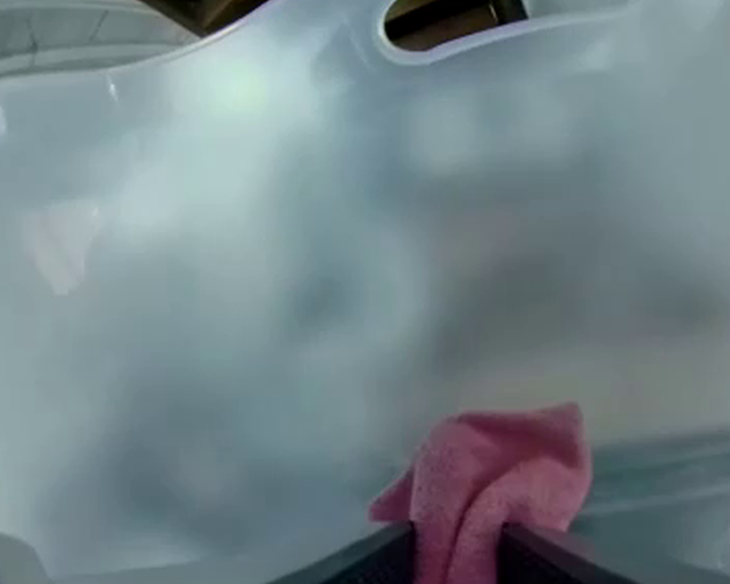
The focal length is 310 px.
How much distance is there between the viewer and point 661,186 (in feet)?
0.774

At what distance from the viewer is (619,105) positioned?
0.842ft

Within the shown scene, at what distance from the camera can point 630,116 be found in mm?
252

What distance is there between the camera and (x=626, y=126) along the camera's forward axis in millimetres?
255

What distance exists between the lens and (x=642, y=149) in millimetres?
246

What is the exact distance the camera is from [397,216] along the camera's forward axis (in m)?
0.335

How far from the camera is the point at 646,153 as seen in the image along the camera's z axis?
244 millimetres
